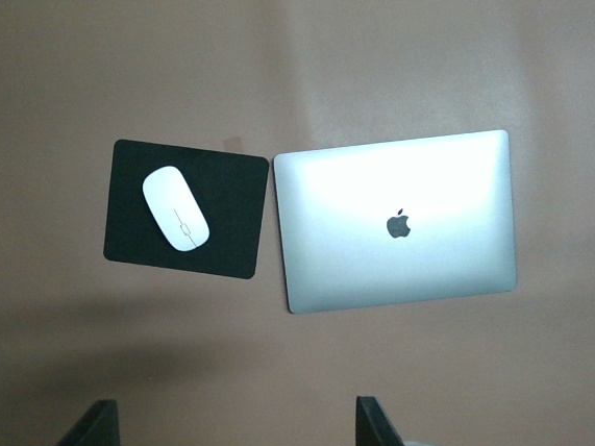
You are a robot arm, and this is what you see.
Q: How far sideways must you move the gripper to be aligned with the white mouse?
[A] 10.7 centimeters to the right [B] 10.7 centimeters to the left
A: [B] 10.7 centimeters to the left
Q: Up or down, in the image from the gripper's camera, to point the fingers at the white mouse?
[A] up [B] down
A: [A] up
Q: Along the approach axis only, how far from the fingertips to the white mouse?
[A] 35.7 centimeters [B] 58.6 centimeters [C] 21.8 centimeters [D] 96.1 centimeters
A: [A] 35.7 centimeters
